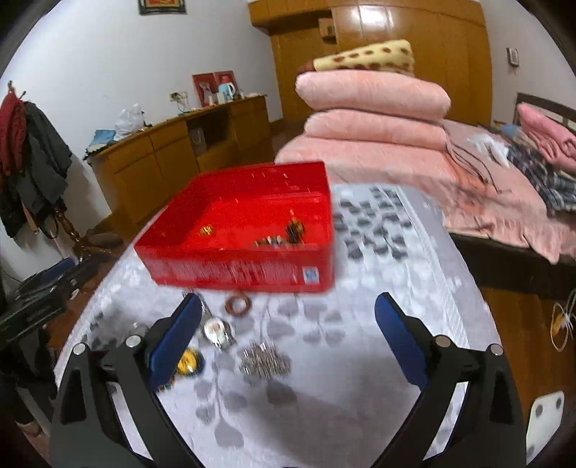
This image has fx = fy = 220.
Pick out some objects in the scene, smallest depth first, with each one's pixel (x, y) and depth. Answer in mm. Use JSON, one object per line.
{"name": "yellow round object", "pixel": [188, 364], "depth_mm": 170}
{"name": "silver metal jewelry", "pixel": [262, 360], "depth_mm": 177}
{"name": "silver metal jewelry", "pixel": [217, 331], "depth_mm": 201}
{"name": "brown ring", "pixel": [229, 305], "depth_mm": 227}
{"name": "small gold object", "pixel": [275, 241], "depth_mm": 297}
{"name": "small gold object", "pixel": [295, 230], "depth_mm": 304}
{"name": "small gold object", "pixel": [207, 230], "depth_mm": 346}
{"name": "red box", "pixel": [206, 237], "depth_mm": 347}
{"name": "rolled pink blanket", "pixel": [389, 93], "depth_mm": 643}
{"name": "rolled pink blanket", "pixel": [339, 124], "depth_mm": 804}
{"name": "white plastic bag", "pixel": [129, 122], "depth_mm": 1150}
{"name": "wooden cabinet", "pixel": [136, 175], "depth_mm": 1268}

